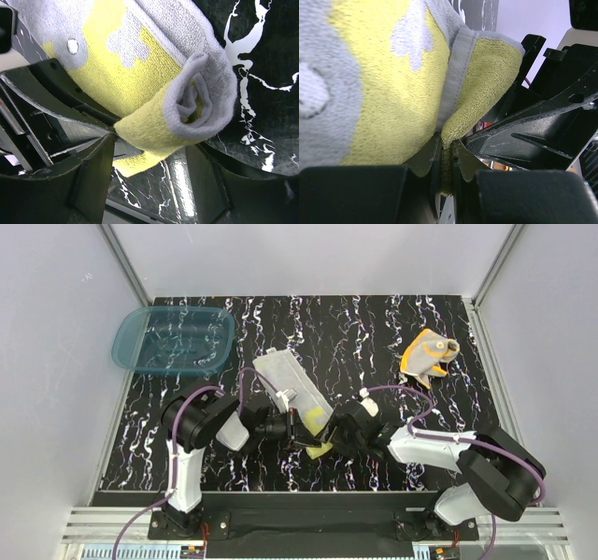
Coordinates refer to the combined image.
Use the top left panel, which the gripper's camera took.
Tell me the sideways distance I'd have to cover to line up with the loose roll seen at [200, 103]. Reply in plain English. Taken left-right from the claw, the loose roll seen at [200, 103] is located 3.3 cm to the right.
